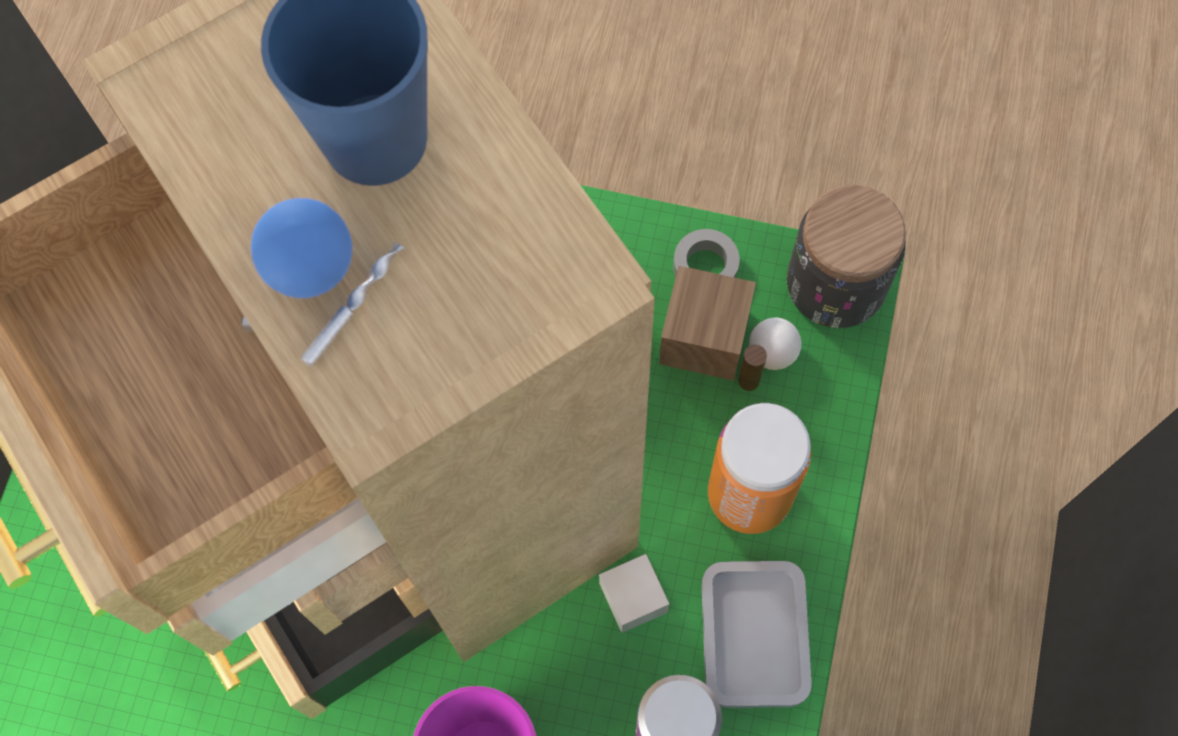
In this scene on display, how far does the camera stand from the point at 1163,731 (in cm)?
123.3

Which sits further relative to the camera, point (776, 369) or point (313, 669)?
point (776, 369)

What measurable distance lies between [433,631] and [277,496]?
0.426m

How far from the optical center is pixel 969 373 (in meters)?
1.813

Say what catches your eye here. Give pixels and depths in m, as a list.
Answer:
- cup [353,73]: 0.666 m
- jar [758,467]: 0.994 m

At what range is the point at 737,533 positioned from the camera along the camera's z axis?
43.80 inches

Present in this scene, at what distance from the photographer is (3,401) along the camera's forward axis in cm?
65.8

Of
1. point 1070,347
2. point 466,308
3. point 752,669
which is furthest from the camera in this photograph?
point 1070,347

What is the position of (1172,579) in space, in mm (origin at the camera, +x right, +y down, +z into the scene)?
(507, 183, 1292)

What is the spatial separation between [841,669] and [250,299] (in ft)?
3.905

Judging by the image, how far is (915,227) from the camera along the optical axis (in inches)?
74.00

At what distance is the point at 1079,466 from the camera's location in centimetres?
177.1

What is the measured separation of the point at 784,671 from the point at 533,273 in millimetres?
521

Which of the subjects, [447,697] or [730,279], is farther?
[730,279]

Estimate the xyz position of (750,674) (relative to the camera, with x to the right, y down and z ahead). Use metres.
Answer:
(0.117, 0.222, 1.074)

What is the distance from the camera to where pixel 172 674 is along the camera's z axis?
3.557 ft

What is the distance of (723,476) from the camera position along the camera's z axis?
101.5 cm

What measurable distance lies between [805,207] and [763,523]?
34.82 inches
